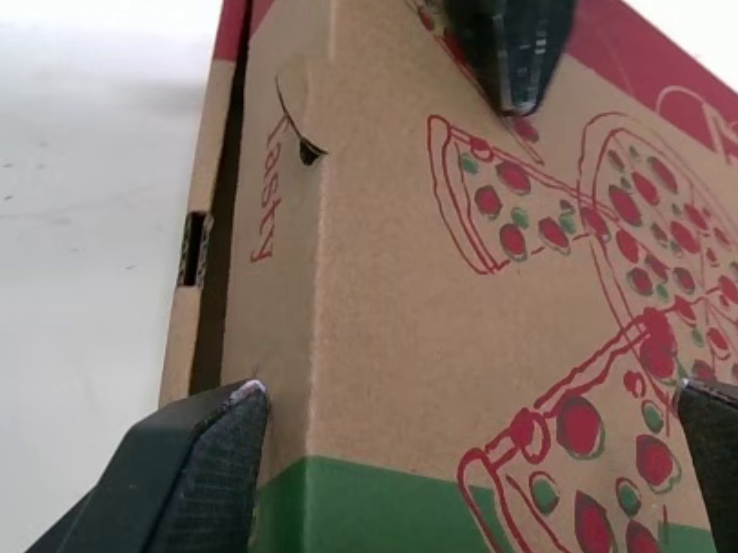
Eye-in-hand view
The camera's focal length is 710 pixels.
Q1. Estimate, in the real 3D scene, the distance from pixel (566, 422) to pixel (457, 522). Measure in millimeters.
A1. Somewhere around 28mm.

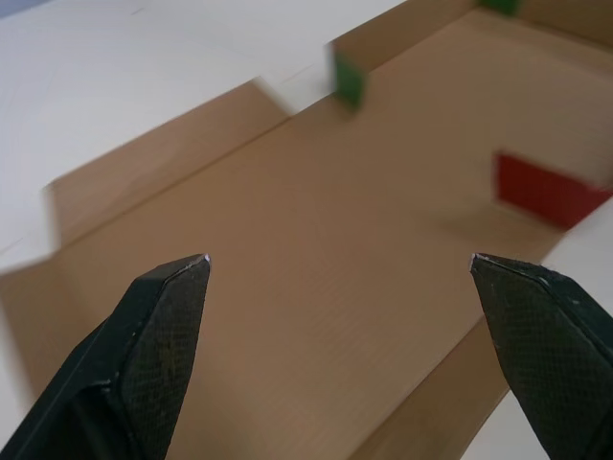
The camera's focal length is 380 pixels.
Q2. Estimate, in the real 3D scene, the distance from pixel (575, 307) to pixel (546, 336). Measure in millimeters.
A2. Somewhere around 8mm.

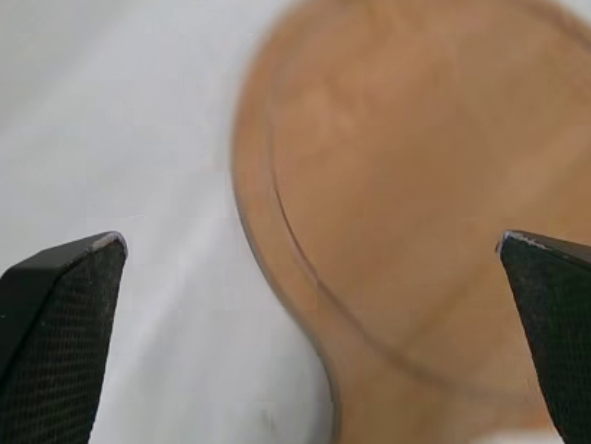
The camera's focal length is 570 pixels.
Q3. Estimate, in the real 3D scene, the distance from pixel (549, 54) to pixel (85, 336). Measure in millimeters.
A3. Somewhere around 241mm.

